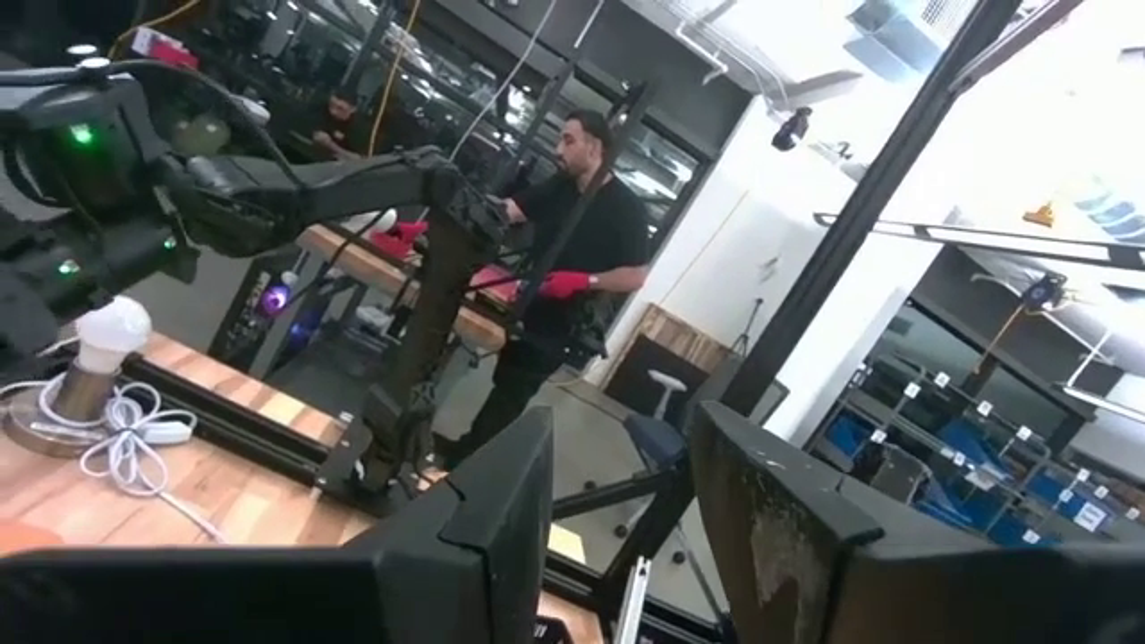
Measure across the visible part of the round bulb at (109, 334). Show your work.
Real size: about 8.0 cm
Edges: (77, 363), (141, 306)
Apparent size = sqrt((141 - 77)^2 + (363 - 306)^2) = 86 px
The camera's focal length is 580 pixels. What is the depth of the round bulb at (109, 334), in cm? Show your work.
Distance = focal length * real size / apparent size = 580 * 8.0 / 86 = 54.0 cm
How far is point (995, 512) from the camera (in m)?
4.545
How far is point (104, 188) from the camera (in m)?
0.343
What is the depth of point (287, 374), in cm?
232.5
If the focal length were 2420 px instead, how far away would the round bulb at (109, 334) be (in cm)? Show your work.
Distance = focal length * real size / apparent size = 2420 * 8.0 / 86 = 225.1 cm
